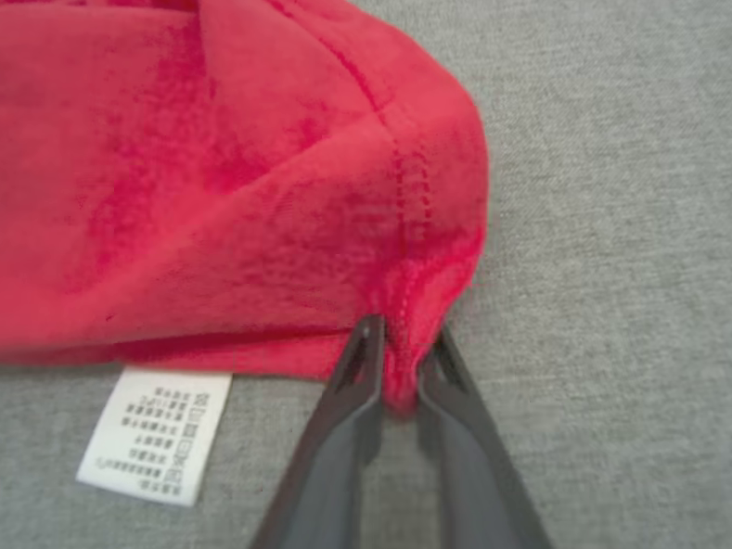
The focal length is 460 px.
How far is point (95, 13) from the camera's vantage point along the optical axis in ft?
0.354

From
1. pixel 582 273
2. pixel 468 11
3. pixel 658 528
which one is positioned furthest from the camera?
pixel 468 11

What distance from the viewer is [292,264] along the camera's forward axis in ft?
0.299

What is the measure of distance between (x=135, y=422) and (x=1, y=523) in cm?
3.2

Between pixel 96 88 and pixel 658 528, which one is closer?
pixel 658 528

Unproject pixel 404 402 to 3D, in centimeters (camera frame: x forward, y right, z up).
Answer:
(8.6, 0.7, -2.4)

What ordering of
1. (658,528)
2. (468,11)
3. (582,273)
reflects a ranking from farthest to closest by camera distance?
(468,11) → (582,273) → (658,528)

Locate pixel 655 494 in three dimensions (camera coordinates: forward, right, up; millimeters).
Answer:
(73, 49, -37)

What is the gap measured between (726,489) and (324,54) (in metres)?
0.112

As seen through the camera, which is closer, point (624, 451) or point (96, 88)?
point (624, 451)

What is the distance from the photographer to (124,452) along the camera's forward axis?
9.1 centimetres

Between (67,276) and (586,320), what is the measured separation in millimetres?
109

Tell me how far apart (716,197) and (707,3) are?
6.9 centimetres

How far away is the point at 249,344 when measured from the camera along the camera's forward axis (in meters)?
0.099

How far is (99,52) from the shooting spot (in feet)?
0.349

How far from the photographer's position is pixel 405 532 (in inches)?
3.05

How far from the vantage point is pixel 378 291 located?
95 mm

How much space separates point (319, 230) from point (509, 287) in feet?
0.134

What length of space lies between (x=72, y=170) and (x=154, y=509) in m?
0.074

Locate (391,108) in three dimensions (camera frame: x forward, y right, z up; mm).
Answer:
(91, 5, 33)

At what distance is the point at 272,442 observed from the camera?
0.288 ft

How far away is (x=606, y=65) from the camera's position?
0.117 meters

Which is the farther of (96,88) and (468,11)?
(468,11)
